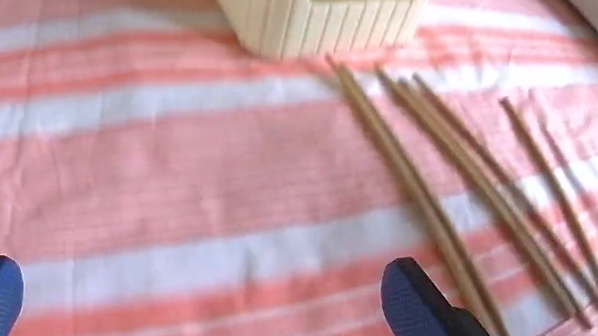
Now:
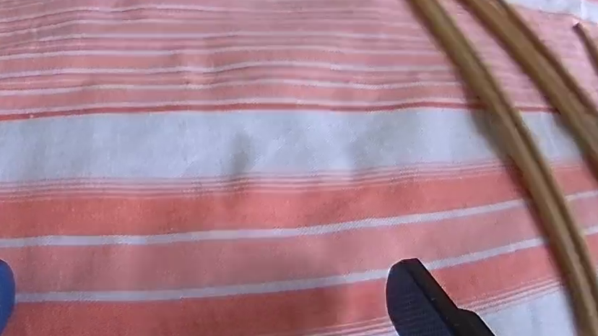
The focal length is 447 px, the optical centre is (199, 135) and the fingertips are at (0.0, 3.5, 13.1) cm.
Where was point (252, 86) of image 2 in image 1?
[252, 211]
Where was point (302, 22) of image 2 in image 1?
[281, 154]
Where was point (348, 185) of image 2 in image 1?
[318, 273]
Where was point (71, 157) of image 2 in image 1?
[143, 279]
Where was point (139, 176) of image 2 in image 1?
[189, 286]
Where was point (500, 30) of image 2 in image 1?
[431, 128]
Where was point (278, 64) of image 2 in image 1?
[267, 193]
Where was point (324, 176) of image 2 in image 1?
[302, 270]
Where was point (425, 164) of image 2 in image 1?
[369, 251]
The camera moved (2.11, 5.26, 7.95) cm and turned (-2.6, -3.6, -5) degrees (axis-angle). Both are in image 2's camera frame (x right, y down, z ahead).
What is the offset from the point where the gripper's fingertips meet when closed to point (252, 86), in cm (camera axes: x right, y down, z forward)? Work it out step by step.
Match in image 1: (252, 211)
Lens distortion: small
With the camera's turn undone = (252, 211) rotated by (2.6, 3.6, 5) degrees = (274, 196)
Parallax in y = 196 - 86 = 110 px
Pixels from centre = 196 - 135 = 61 px
Depth = (focal length × move down - pixels from centre × move ahead) / parallax = (447 × 5.26 - 61 × 7.95) / 110 = (2351.22 - 484.95) / 110 = 1866.27 / 110 = 17.0 cm
Right of the camera = (x - centre x) × depth / focal length = (252 - 199) × 17.0 / 447 = 2.0 cm
Down from the camera = (y - centre y) × depth / focal length = (86 - 135) × 17.0 / 447 = -1.9 cm
Offset = (right, down, depth) - fingertips = (2.0, -1.9, 17.0) - (0.0, 3.5, 13.1) = (2.0, -5.4, 3.9) cm
Would the fingertips close on that exact spot? no
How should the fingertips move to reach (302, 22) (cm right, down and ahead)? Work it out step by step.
Match in image 1: (281, 154)
Lens distortion: small
With the camera's turn undone = (281, 154) rotated by (2.6, 3.6, 5) degrees = (309, 142)
Parallax in y = 142 - 22 = 120 px
Pixels from centre = 142 - 135 = 7 px
Depth = (focal length × move down - pixels from centre × move ahead) / parallax = (447 × 5.26 - 7 × 7.95) / 120 = (2351.22 - 55.65) / 120 = 2295.57 / 120 = 19.1 cm
Right of the camera ≈ 4.6 cm
Down from the camera ≈ -5.0 cm
Offset = (right, down, depth) - fingertips = (4.6, -5.0, 19.1) - (0.0, 3.5, 13.1) = (4.6, -8.5, 6.0) cm
Would the fingertips close on that exact spot? no
